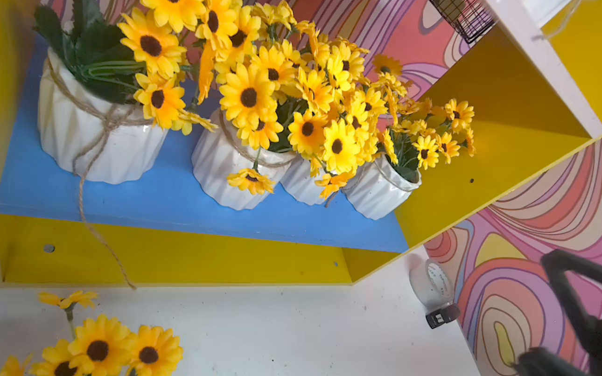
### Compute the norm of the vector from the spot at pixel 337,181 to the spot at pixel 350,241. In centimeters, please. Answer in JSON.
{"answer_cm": 18.3}

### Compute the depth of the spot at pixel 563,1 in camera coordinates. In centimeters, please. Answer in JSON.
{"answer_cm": 21.9}

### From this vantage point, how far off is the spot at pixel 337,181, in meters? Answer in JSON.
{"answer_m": 0.256}

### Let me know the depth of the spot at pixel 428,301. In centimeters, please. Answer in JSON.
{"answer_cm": 68.2}

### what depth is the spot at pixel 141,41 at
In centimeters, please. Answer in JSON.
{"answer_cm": 18.9}

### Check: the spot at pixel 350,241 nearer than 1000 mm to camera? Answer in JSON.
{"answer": true}

